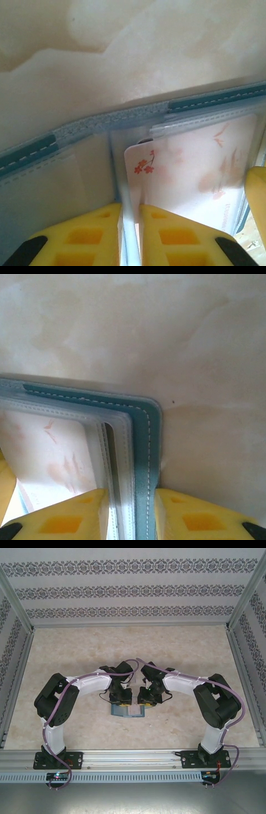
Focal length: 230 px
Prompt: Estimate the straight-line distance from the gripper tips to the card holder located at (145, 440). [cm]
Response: 2.9 centimeters.

